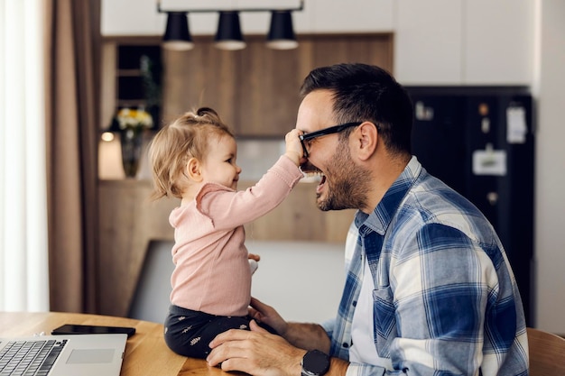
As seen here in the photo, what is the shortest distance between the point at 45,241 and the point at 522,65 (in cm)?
350

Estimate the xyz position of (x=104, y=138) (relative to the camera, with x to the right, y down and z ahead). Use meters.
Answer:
(-1.56, -0.43, 5.57)

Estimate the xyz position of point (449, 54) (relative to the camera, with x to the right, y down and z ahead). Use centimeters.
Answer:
(122, -98, 469)

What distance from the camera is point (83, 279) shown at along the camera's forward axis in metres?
3.28

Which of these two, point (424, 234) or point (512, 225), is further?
point (512, 225)

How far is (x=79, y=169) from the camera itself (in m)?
3.21

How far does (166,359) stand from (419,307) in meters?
0.55

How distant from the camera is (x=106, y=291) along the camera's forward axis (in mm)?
3672

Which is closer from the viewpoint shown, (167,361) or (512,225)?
(167,361)

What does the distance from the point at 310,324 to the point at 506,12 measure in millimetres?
3726

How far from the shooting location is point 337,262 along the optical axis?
3.65 meters

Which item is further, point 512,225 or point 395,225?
point 512,225

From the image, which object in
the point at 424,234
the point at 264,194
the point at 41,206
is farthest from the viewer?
the point at 41,206

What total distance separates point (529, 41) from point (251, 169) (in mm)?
2485

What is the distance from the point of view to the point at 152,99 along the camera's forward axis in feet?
17.4

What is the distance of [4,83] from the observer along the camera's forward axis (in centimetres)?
277

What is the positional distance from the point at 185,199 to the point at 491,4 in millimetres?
3820

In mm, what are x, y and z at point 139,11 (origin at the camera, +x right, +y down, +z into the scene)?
(-1116, -1380, 4973)

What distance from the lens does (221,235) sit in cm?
141

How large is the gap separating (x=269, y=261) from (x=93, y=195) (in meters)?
1.05

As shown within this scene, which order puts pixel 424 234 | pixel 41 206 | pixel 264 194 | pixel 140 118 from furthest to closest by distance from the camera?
pixel 140 118
pixel 41 206
pixel 264 194
pixel 424 234

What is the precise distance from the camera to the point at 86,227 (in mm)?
3311

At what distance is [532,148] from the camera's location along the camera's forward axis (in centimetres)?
441
